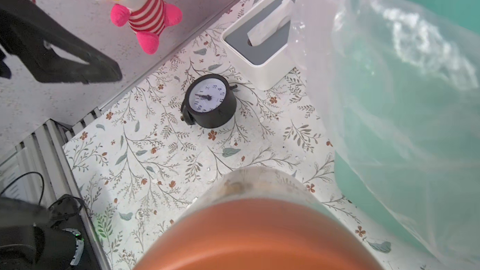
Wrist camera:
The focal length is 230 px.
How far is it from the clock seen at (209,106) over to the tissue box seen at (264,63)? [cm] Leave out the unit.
11.7

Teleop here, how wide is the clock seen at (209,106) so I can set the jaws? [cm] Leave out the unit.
9.5

